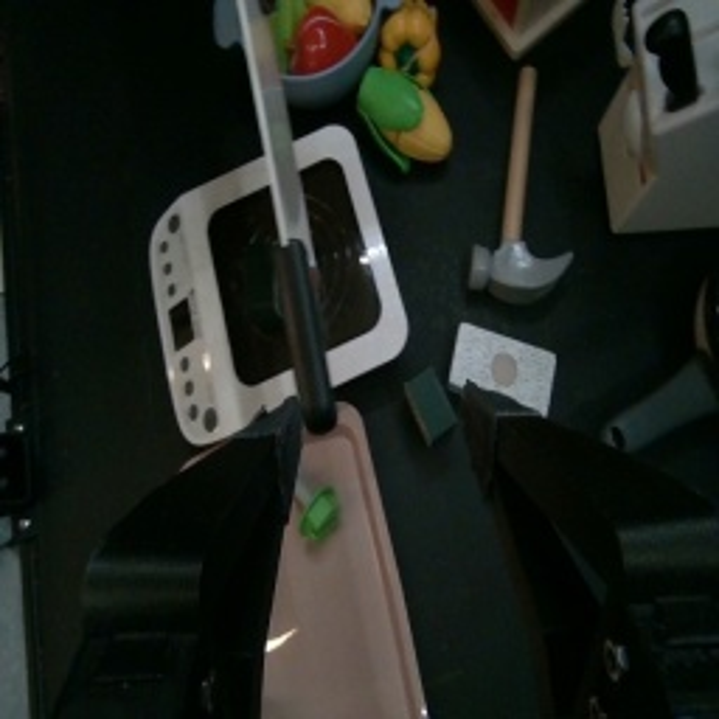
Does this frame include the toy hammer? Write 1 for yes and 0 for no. 1
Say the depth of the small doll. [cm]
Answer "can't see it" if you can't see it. can't see it
